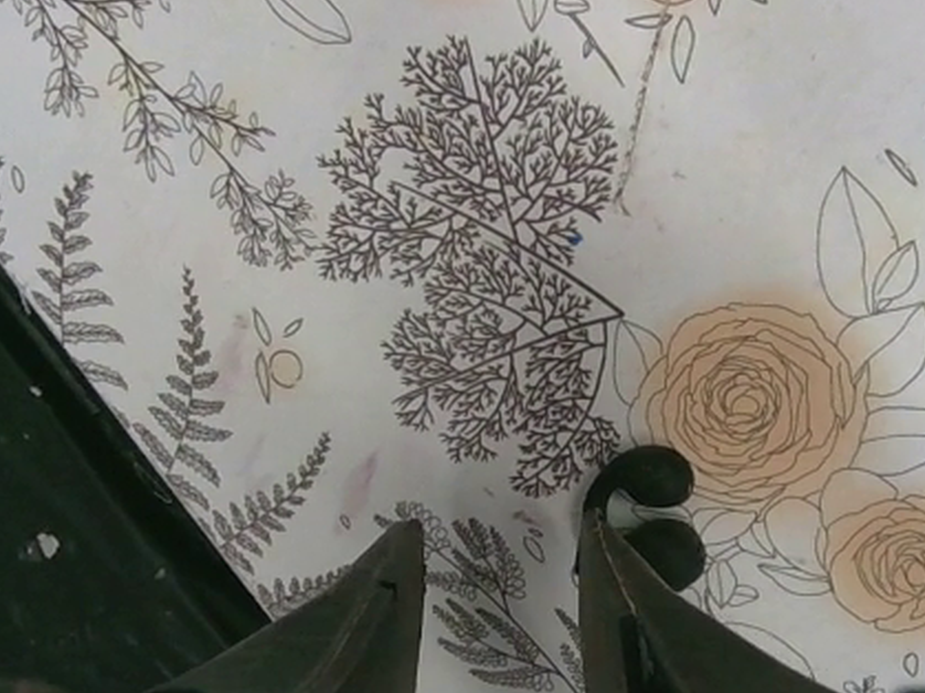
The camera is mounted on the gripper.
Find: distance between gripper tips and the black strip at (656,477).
roughly 33 millimetres
